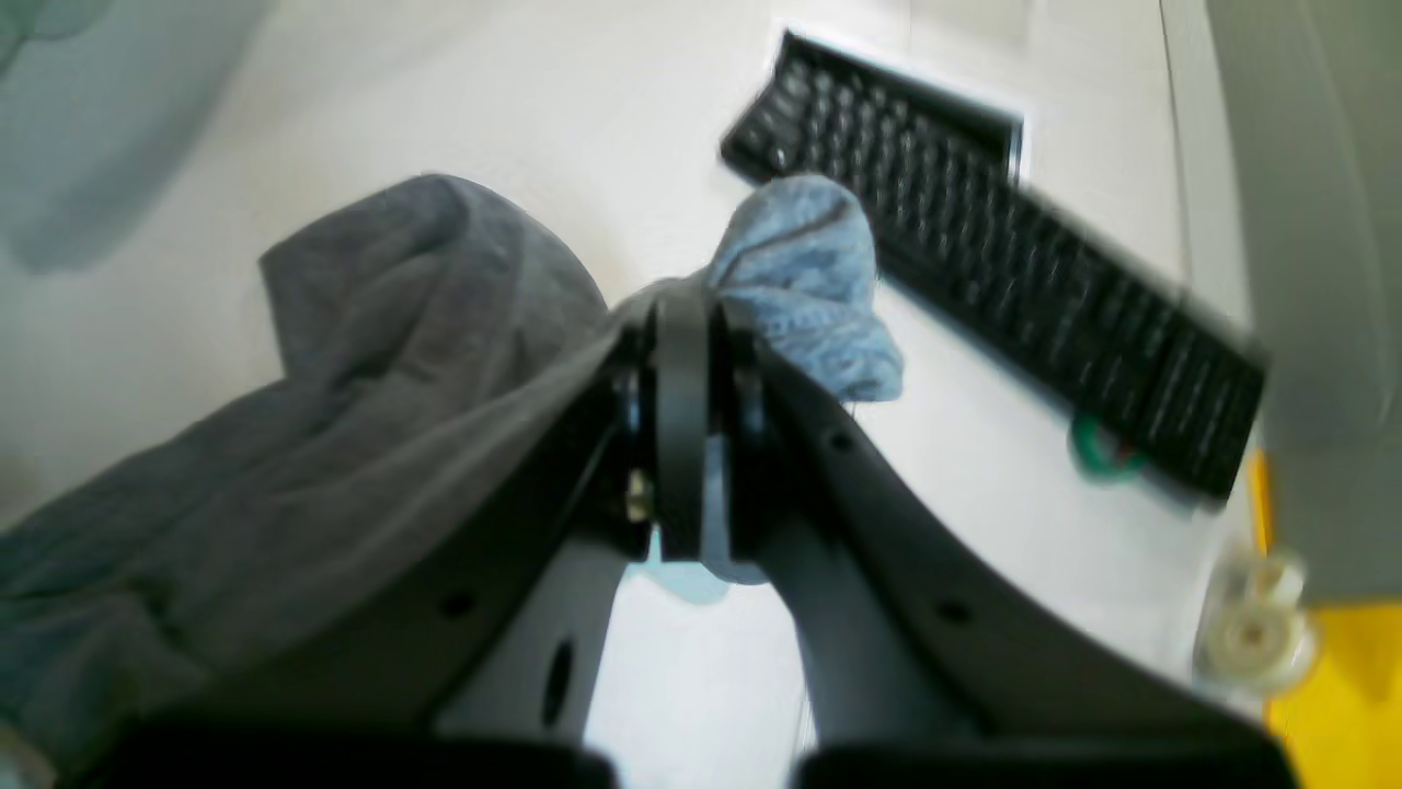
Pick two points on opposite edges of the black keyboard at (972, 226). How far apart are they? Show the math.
Physical size: about 44.6 cm
Endpoints: (769, 82), (1251, 424)
Size in the image = sqrt((1251 - 769)^2 + (424 - 82)^2) = 591 px
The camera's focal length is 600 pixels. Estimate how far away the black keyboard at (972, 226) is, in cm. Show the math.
Depth = focal length * physical size / size in the image = 600 * 44.6 / 591 = 45.3 cm
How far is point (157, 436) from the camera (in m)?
0.31
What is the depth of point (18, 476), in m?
0.29
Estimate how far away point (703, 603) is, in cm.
34.5
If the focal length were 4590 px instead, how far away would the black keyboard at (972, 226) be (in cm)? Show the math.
Depth = focal length * physical size / size in the image = 4590 * 44.6 / 591 = 346.4 cm
